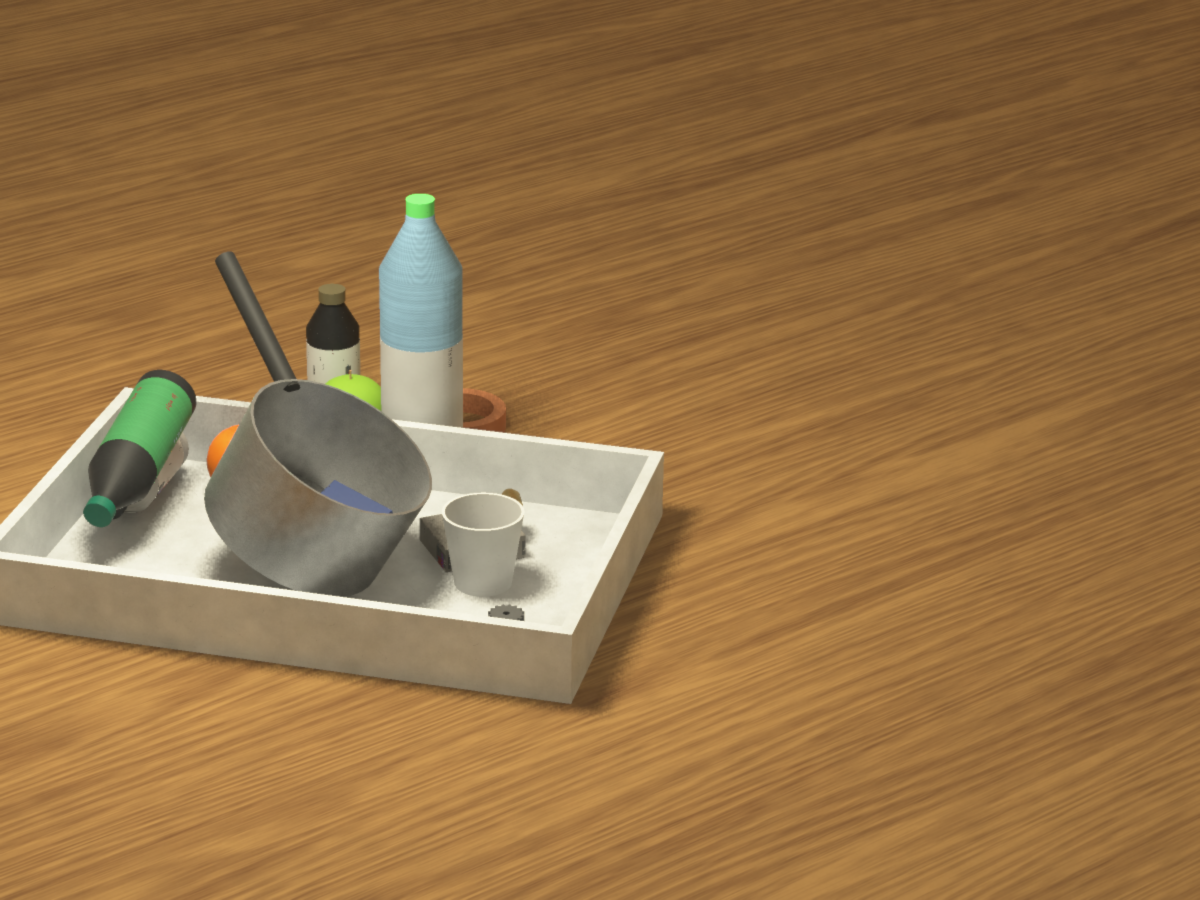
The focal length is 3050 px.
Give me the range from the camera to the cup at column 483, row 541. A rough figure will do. The estimated depth of the cup at column 483, row 541 from the camera is 302 centimetres.
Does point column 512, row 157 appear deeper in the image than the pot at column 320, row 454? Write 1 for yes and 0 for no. 1
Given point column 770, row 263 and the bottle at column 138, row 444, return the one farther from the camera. When point column 770, row 263 and the bottle at column 138, row 444 are compared by camera distance, the farther is point column 770, row 263.
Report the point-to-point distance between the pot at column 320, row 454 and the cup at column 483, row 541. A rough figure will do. Going straight from the pot at column 320, row 454 to the cup at column 483, row 541 covers 23 centimetres.
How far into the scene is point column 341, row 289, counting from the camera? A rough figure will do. The z-distance from the camera to point column 341, row 289 is 338 centimetres.
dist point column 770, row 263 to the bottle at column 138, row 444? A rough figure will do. A straight line from point column 770, row 263 to the bottle at column 138, row 444 would be 104 centimetres long.
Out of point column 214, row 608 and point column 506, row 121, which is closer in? In the comparison between point column 214, row 608 and point column 506, row 121, the closer to the camera is point column 214, row 608.
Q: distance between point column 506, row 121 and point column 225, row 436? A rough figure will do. A straight line from point column 506, row 121 to point column 225, row 436 would be 121 centimetres long.
